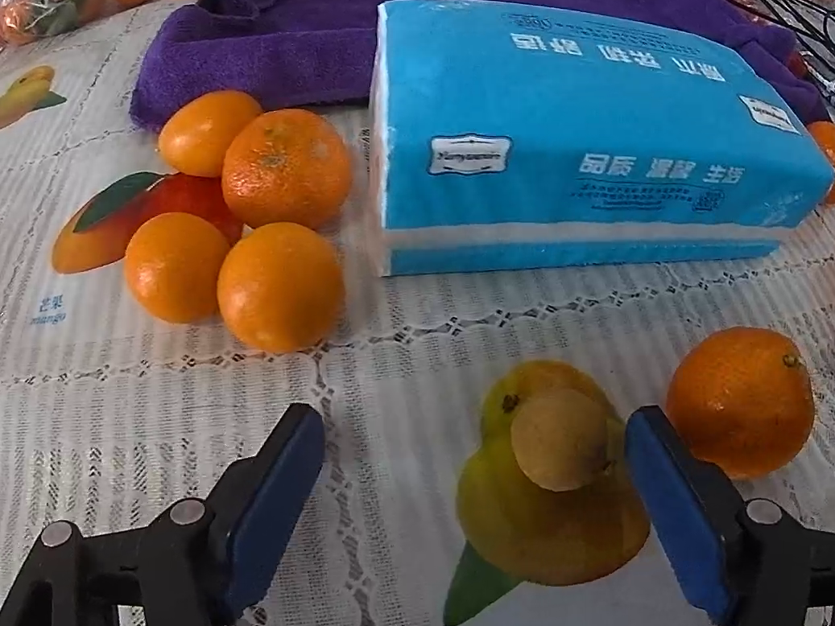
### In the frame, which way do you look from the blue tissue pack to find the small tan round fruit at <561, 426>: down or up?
down

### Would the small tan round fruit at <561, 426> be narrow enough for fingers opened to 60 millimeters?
yes

